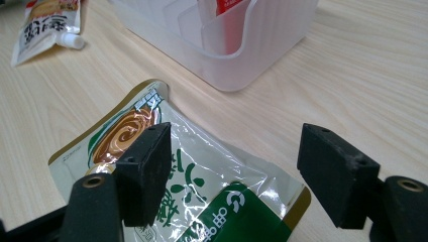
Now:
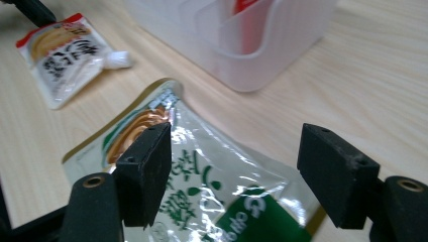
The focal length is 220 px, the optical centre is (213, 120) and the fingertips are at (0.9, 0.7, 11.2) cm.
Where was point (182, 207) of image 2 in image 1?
[166, 204]
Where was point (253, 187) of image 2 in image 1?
[234, 183]
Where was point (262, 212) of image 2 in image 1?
[242, 206]
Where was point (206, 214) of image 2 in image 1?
[189, 210]
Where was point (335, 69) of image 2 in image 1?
[317, 68]
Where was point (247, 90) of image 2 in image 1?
[231, 89]
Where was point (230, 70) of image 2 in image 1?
[214, 70]
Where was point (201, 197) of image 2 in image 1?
[184, 194]
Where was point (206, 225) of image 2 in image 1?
[189, 221]
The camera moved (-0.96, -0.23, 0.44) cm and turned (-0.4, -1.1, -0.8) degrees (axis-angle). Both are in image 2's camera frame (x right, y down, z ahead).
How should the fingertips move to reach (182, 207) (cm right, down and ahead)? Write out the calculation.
In image 1: (166, 204)
Lens distortion: small
With the camera's turn undone = (166, 204) rotated by (0.4, 1.1, 0.8) degrees = (169, 201)
Parallax in x = 169 - 182 = -13 px
Pixels from centre = 169 - 213 = -44 px
Depth = (focal length * move right - pixels from centre * move ahead) / parallax = (220 * (-0.96) - (-44) * 0.44) / (-13) = (-211.2 - (-19.36)) / (-13) = -191.84 / (-13) = 14.8 cm
Right of the camera = (x - centre x) * depth / focal length = (182 - 213) * 14.8 / 220 = -2.1 cm
Down from the camera = (y - centre y) * depth / focal length = (207 - 120) * 14.8 / 220 = 5.9 cm
From the fingertips = (right, down, depth) - fingertips = (-2.1, 5.9, 14.8) - (0.9, 0.7, 11.2) = (-3.0, 5.2, 3.6) cm
Between the fingers? no
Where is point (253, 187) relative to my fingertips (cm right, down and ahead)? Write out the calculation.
In image 1: (234, 183)
Lens distortion: small
With the camera's turn undone = (234, 183) rotated by (0.4, 1.1, 0.8) degrees = (237, 182)
Parallax in x = 237 - 253 = -16 px
Pixels from centre = 237 - 213 = 24 px
Depth = (focal length * move right - pixels from centre * move ahead) / parallax = (220 * (-0.96) - 24 * 0.44) / (-16) = (-211.2 - 10.56) / (-16) = -221.76 / (-16) = 13.9 cm
Right of the camera = (x - centre x) * depth / focal length = (253 - 213) * 13.9 / 220 = 2.5 cm
Down from the camera = (y - centre y) * depth / focal length = (187 - 120) * 13.9 / 220 = 4.2 cm
From the fingertips = (right, down, depth) - fingertips = (2.5, 4.2, 13.9) - (0.9, 0.7, 11.2) = (1.6, 3.5, 2.7) cm
Between the fingers? no
